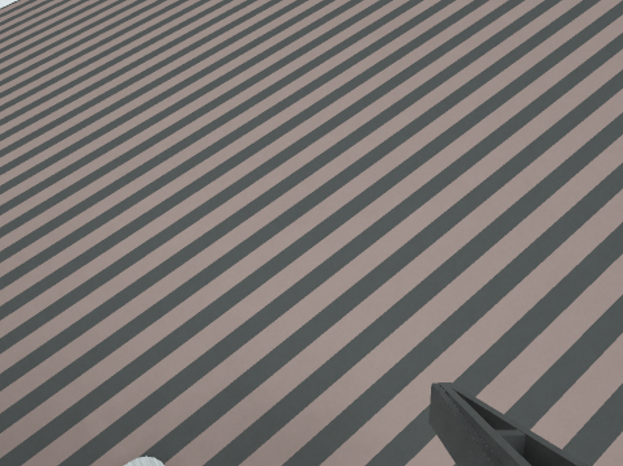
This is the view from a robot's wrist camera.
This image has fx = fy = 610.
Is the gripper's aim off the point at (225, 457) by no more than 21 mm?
Nope.
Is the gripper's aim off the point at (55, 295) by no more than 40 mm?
Nope.
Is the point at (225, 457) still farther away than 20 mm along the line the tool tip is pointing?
Yep.
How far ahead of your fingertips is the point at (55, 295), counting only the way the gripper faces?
129 mm.
